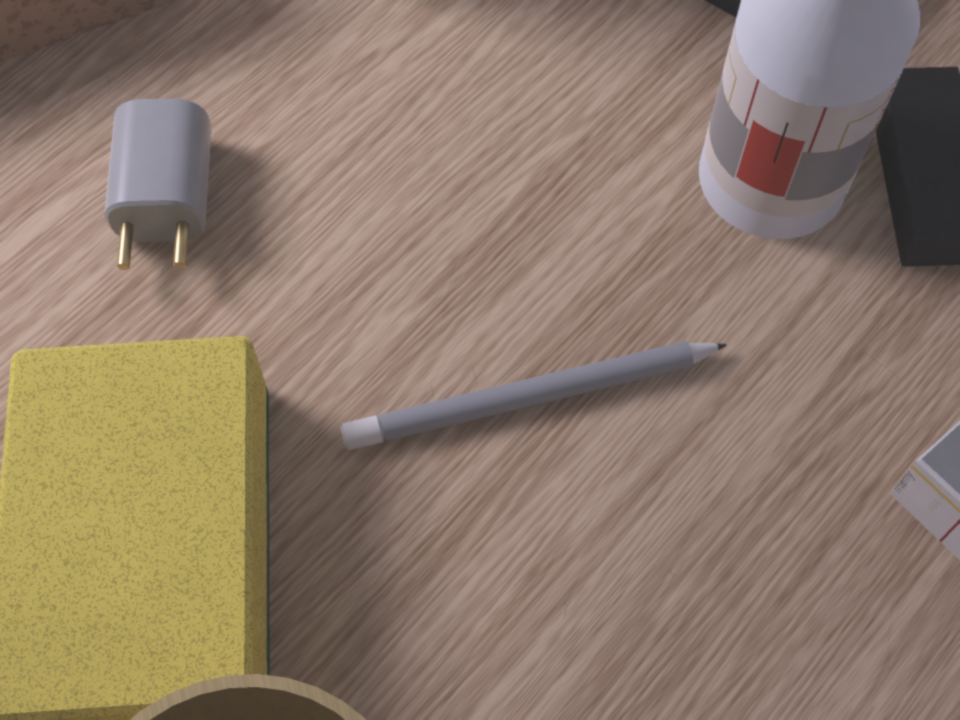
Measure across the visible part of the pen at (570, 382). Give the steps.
True span ≈ 13.2 cm
Endpoints: (343, 437), (725, 345)
Span in the image = √((725 − 343)² + (437 − 345)²) = 393 px
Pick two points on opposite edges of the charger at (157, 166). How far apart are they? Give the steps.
True span ≈ 5.0 cm
Endpoints: (153, 241), (162, 99)
Span in the image = √((162 − 153)² + (241 − 99)²) = 142 px
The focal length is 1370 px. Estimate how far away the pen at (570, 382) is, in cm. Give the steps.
Depth = focal length × true span ÷ span in the image = 1370 × 13.2 ÷ 393 = 46.0 cm
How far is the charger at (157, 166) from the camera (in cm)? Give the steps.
Depth = focal length × true span ÷ span in the image = 1370 × 5.0 ÷ 142 = 48.2 cm
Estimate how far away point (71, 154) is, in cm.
50.1
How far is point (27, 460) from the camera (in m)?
0.406
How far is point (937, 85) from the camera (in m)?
0.495
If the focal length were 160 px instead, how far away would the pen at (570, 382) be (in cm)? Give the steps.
Depth = focal length × true span ÷ span in the image = 160 × 13.2 ÷ 393 = 5.4 cm
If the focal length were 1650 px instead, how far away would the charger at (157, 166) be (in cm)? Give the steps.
Depth = focal length × true span ÷ span in the image = 1650 × 5.0 ÷ 142 = 58.1 cm
